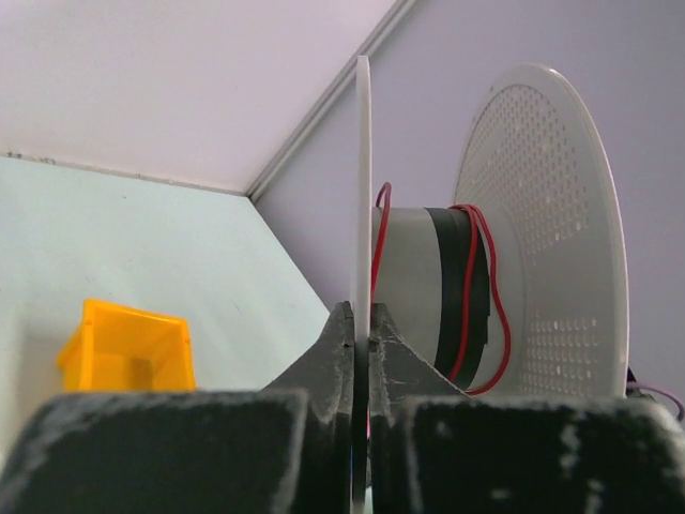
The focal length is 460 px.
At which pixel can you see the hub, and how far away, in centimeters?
(415, 290), 16.4 centimeters

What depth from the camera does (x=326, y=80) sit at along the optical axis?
1017 millimetres

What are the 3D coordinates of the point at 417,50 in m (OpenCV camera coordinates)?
(0.157, -0.428, 0.944)

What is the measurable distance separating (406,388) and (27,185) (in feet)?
2.517

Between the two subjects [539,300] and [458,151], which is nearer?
[539,300]

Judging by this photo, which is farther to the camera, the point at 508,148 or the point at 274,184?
the point at 274,184

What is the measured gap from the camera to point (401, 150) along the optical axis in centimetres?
96.8

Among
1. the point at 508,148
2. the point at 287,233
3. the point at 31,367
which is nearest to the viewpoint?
the point at 508,148

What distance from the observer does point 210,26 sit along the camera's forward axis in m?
0.752

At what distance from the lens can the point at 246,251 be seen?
0.947 meters

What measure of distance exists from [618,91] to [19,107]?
929mm

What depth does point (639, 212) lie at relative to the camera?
733mm

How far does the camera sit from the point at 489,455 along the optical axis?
0.031 meters

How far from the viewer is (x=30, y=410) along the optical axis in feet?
1.546

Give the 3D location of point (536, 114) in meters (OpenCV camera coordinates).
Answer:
(0.067, -0.049, 0.154)

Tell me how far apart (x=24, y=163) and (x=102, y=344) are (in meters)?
0.348

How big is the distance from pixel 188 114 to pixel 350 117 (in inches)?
13.88

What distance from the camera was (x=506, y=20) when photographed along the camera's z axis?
0.846 meters
